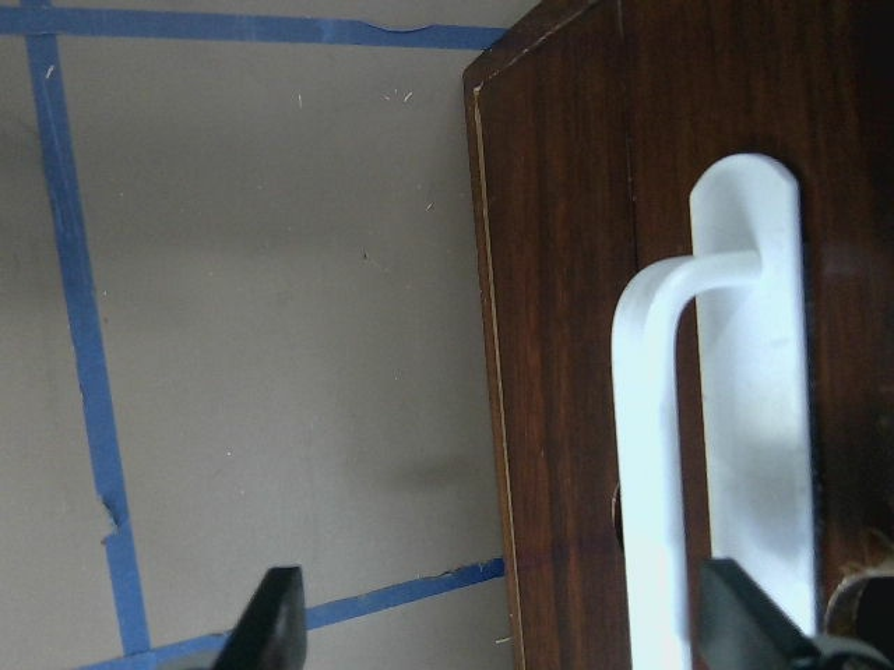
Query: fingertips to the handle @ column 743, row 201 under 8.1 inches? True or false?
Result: true
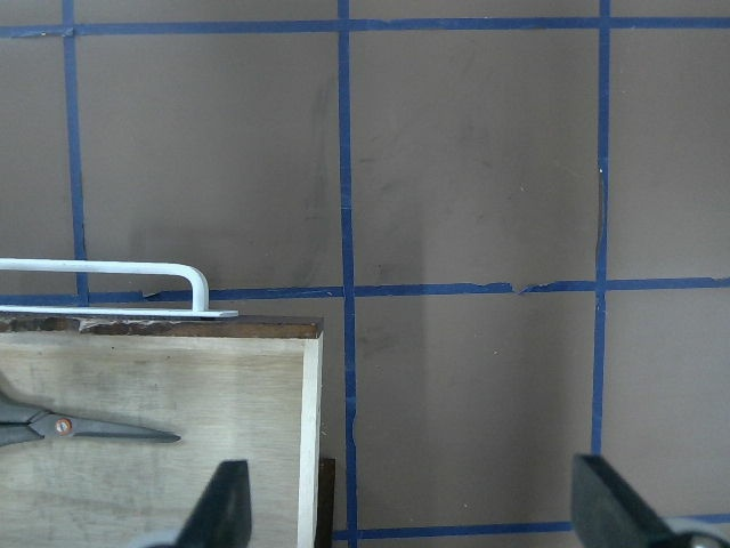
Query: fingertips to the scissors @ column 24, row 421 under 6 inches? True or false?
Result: false
